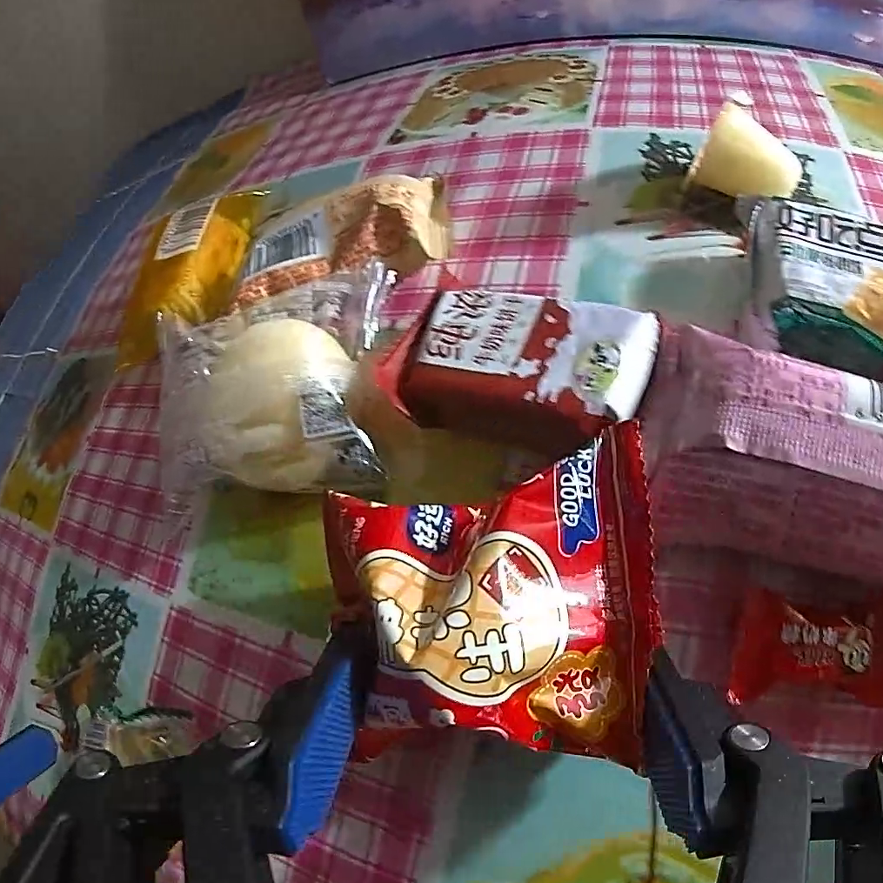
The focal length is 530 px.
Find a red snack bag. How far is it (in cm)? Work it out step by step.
Location: (515, 614)
Edge pixels: (374, 626), (652, 593)
Span in the image = √((652 - 374)² + (626 - 593)²) = 280 px
True span ≈ 5.3 cm
Depth = focal length × true span / span in the image = 530 × 5.3 / 280 = 10.0 cm
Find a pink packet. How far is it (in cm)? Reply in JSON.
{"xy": [791, 461], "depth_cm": 9.6}
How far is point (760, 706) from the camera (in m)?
0.110
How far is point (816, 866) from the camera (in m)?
0.089
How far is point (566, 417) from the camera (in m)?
0.127
